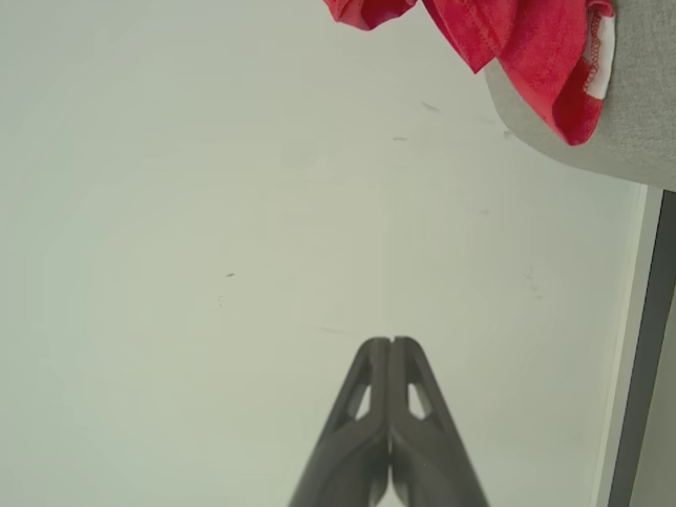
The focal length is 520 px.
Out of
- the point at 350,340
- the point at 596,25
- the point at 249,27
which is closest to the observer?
the point at 596,25

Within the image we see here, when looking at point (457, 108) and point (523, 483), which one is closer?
point (457, 108)

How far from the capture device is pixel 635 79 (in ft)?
0.71

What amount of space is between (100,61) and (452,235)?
41.2 cm

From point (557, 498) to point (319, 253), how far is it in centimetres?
54.4

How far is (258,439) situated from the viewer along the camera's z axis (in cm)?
71.0

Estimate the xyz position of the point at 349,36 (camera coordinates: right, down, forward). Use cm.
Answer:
(1.4, -21.9, 56.7)

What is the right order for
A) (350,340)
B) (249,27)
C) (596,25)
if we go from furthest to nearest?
(350,340)
(249,27)
(596,25)

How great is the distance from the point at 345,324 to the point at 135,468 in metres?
0.36

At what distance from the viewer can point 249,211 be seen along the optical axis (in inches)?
24.54

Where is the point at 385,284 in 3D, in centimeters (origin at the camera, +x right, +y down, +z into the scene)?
(5.9, 3.9, 64.3)

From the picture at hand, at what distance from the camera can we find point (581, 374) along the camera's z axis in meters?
0.67

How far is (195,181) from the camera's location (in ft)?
2.02

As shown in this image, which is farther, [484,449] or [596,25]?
[484,449]

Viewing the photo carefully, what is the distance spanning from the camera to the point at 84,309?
2.151 feet

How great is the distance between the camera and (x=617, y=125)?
0.24 metres

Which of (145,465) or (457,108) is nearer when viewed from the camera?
(457,108)

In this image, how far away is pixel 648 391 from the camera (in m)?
0.67

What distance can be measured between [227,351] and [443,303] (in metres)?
0.28

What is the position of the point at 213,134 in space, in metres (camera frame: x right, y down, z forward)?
(-0.130, -0.124, 0.601)

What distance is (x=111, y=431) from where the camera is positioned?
702mm

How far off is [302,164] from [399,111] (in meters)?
0.12

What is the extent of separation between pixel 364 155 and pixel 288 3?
162 mm
